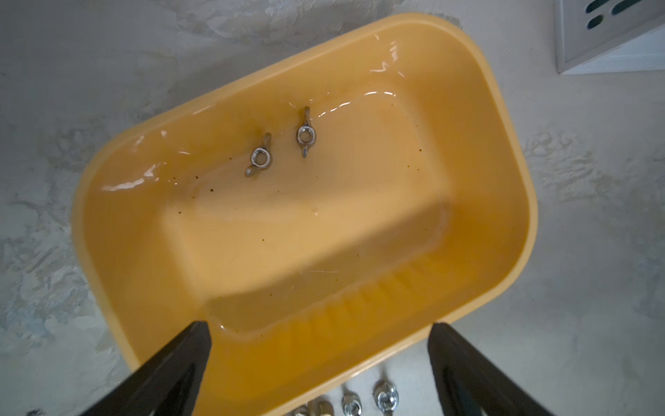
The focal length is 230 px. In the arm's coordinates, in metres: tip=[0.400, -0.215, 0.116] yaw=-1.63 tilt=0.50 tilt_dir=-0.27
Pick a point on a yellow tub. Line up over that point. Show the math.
Yellow tub: pixel (319, 257)
Where the gripper would land: (310, 272)
Gap right in the image: about 0.007 m
Gap up in the image: about 0.010 m
Image right, in the arm's axes = (cos(yaw), sin(yaw)) = (cos(-1.63), sin(-1.63)) = (-0.059, -0.998)
Image up, in the arm's axes = (-sin(yaw), cos(yaw)) = (0.998, -0.059)
Move = gap right * image right + gap up * image up = 0.007 * (-0.059, -0.998) + 0.010 * (0.998, -0.059) = (0.010, -0.008) m
Goal = tip + move = (0.400, -0.215) + (0.010, -0.008) = (0.410, -0.223) m
Distance to move = sqrt(0.010^2 + (-0.008)^2) = 0.013 m
Lined up before moving (within 0.02 m)? 0.013 < 0.02, so yes
